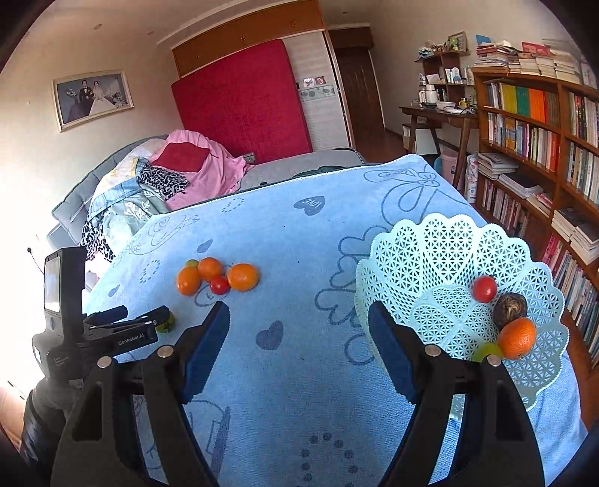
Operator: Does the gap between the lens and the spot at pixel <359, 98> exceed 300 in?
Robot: nope
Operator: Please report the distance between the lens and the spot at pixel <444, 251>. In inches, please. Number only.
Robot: 8.7
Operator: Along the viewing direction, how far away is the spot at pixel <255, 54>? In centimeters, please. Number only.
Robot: 222.3
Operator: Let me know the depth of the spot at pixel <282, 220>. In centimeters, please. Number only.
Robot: 41.6
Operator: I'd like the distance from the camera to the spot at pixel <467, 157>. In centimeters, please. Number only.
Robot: 140.8
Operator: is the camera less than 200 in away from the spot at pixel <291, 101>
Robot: yep
